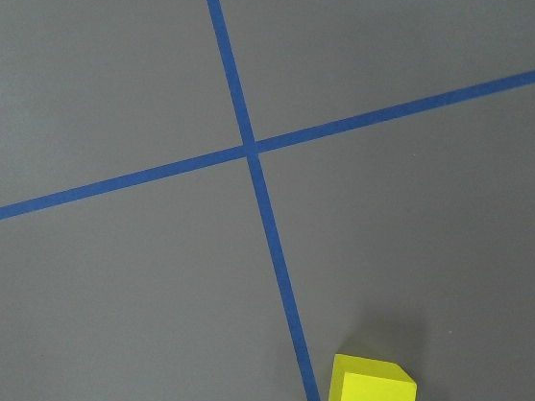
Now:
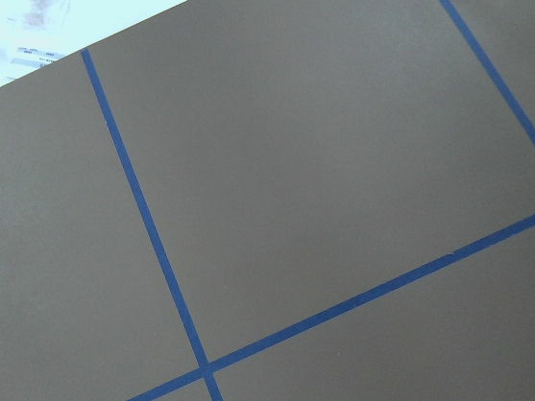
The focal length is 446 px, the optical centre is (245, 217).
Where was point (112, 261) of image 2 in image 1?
[152, 0]
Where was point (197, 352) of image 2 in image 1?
[243, 127]
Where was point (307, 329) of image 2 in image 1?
[382, 121]
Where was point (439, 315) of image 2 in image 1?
out of view
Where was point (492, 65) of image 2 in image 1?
out of view
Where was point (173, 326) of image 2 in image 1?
[218, 92]
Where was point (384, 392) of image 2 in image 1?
[458, 206]
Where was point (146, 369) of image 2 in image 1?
[178, 137]
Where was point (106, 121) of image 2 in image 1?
out of view
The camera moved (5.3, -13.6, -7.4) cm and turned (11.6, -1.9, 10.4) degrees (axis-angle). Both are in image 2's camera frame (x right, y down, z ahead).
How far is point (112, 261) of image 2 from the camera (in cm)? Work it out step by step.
In image 1: (152, 0)
Lens distortion: small
Corrected for the turn = (152, 0) rotated by (-11.6, 1.9, -10.4) degrees = (146, 121)
Parallax in y = 121 - 261 = -140 px
Pixels from centre = 121 - 217 = -96 px
Depth = (focal length * move down - pixels from centre * move ahead) / parallax = (446 * (-13.6) - (-96) * (-7.4)) / (-140) = (-6065.6 - 710.4) / (-140) = -6776 / (-140) = 48.4 cm
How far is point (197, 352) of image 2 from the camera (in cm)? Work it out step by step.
In image 1: (243, 127)
Lens distortion: small
Corrected for the turn = (243, 127) rotated by (-11.6, 1.9, -10.4) degrees = (250, 218)
Parallax in y = 218 - 352 = -134 px
Pixels from centre = 218 - 217 = 1 px
Depth = (focal length * move down - pixels from centre * move ahead) / parallax = (446 * (-13.6) - 1 * (-7.4)) / (-134) = (-6065.6 - (-7.4)) / (-134) = -6058.2 / (-134) = 45.2 cm
